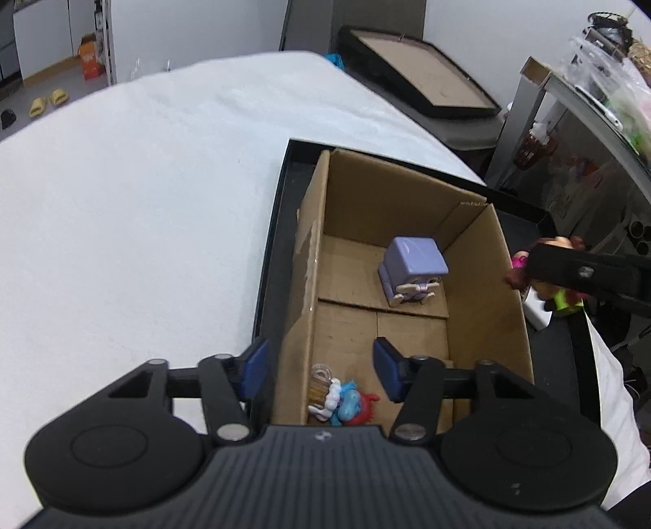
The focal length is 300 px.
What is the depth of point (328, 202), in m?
0.244
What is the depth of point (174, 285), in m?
0.231
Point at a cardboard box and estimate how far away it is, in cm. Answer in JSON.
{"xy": [360, 201], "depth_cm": 24.0}
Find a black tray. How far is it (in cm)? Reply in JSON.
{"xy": [349, 44], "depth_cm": 57.5}
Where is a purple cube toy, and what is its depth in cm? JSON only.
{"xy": [412, 267], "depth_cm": 22.5}
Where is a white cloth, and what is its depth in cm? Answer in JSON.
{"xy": [136, 197], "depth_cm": 27.0}
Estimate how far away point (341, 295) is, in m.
0.248
